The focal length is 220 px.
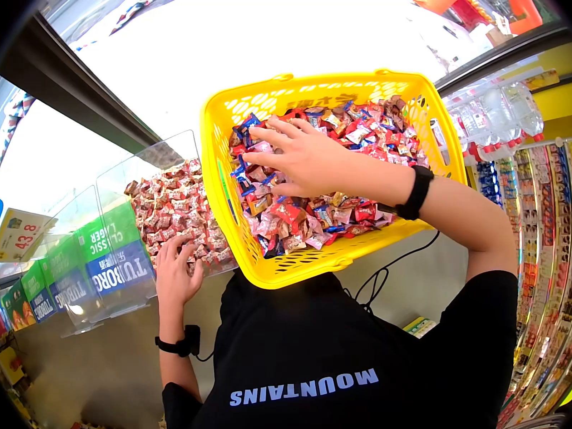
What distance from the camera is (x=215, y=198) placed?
0.284m

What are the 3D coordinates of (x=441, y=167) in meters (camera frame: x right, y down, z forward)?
(0.345, -0.110, 0.393)

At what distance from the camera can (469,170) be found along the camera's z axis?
205.1cm

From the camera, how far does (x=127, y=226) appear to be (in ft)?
1.537

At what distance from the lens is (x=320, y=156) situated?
0.925 feet

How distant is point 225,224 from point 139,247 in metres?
0.369

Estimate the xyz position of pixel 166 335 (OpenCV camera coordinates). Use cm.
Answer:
(-24.4, 24.0, 34.3)

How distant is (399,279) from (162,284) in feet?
6.550

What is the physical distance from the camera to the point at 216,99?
283mm

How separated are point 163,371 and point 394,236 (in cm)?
51.9

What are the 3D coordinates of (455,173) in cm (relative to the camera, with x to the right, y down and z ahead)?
(36.0, -9.2, 35.9)

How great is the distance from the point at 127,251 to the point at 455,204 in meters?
0.712

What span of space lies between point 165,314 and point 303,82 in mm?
494

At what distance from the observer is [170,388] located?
0.827 feet

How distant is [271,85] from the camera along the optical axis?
299 millimetres

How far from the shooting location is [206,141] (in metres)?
0.285

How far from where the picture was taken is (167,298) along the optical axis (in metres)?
0.365

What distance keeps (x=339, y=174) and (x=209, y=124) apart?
0.649 feet
